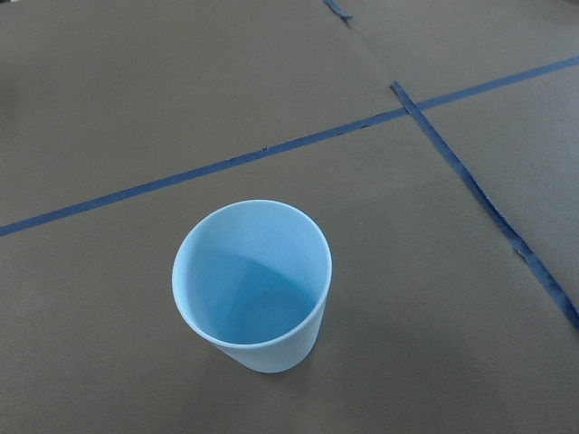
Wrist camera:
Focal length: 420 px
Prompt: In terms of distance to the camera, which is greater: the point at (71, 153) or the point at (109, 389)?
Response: The point at (71, 153)

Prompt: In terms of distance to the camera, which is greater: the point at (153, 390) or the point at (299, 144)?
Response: The point at (299, 144)

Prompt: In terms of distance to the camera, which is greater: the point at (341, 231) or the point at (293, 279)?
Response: The point at (341, 231)

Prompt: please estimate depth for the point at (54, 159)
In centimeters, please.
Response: 37.4 cm

